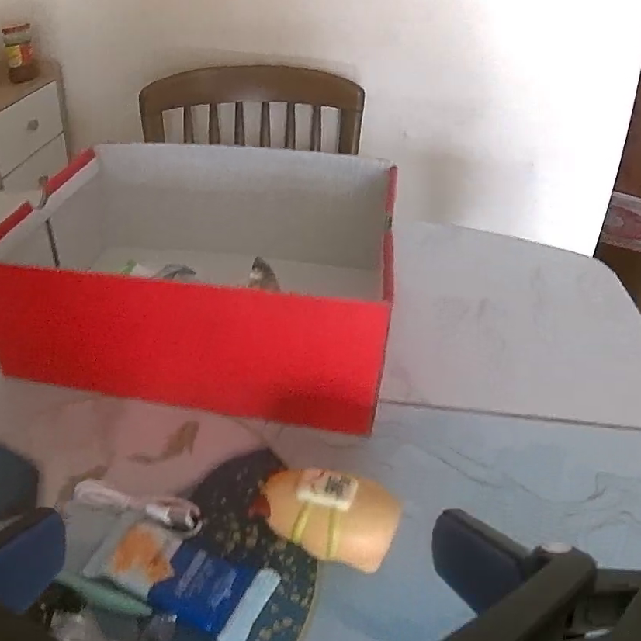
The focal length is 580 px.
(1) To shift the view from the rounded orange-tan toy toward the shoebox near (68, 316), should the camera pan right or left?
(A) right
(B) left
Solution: B
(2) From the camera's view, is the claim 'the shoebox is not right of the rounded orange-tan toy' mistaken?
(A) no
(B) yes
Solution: A
